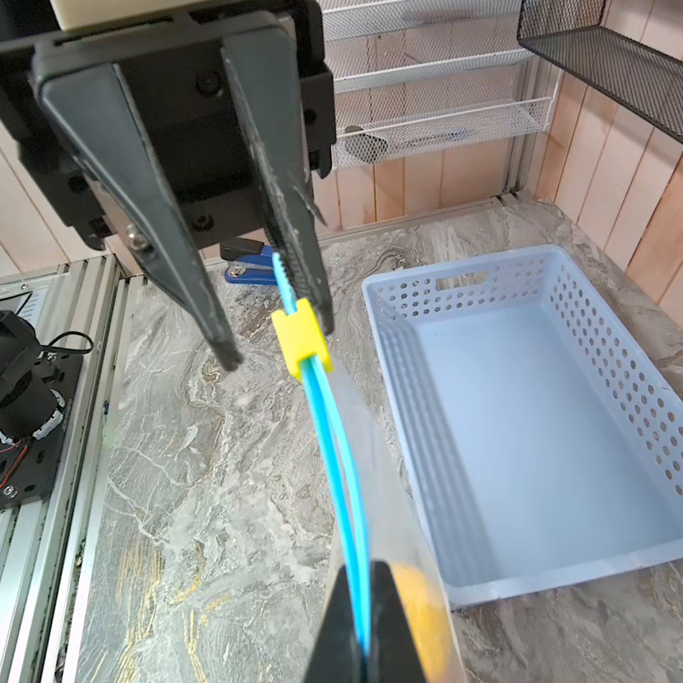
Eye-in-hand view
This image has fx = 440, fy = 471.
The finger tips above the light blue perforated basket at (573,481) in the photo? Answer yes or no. No.
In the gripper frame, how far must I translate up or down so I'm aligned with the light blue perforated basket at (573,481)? 227 mm down.
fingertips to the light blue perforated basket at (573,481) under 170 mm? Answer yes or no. No.
